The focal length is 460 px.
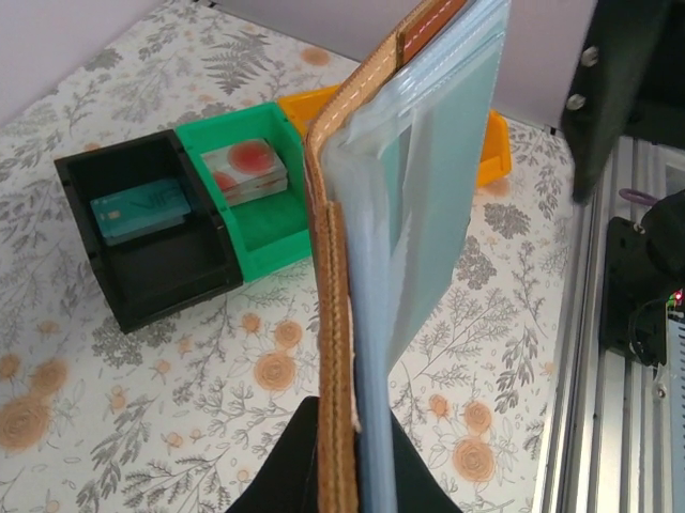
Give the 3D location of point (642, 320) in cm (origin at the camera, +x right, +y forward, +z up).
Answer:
(34.0, 52.5, -7.2)

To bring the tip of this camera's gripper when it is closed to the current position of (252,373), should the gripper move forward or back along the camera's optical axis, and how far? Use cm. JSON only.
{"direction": "forward", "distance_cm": 34.7}

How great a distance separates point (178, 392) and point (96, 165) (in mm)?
245

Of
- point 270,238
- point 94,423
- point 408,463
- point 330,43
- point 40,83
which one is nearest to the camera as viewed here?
point 408,463

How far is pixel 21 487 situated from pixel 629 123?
1.582 feet

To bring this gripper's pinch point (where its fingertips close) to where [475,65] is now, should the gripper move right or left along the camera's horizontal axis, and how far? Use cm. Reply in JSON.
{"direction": "right", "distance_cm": 2.9}

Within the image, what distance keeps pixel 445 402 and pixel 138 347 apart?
0.303 m

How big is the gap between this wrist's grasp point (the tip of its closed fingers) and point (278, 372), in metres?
0.366

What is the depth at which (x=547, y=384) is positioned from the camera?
48.2 centimetres

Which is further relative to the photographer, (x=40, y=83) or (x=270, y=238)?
(x=40, y=83)

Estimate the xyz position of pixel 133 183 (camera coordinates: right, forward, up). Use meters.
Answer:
(-0.234, 0.511, 0.082)

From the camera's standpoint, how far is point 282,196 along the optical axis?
56.0 cm

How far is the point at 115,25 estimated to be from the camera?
2.212ft

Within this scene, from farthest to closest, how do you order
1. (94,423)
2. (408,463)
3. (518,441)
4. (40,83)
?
(40,83)
(518,441)
(94,423)
(408,463)

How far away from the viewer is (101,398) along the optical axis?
41.1 cm

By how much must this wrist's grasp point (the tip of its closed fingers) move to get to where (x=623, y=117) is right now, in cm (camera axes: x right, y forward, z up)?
(8.9, 5.3, 7.9)

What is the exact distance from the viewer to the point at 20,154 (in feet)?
1.774

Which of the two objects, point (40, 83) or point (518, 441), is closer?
point (518, 441)

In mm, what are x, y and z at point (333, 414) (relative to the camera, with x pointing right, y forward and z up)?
(-1, 64, -22)

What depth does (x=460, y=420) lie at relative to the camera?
448 mm

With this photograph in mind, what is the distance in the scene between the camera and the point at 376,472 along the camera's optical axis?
0.061 meters

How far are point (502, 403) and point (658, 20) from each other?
391 mm

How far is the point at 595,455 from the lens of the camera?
0.448 m

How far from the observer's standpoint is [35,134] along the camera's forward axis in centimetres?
56.0

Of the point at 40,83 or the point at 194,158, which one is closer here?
the point at 194,158

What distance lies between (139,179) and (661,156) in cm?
74.7

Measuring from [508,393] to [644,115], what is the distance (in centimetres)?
34.4
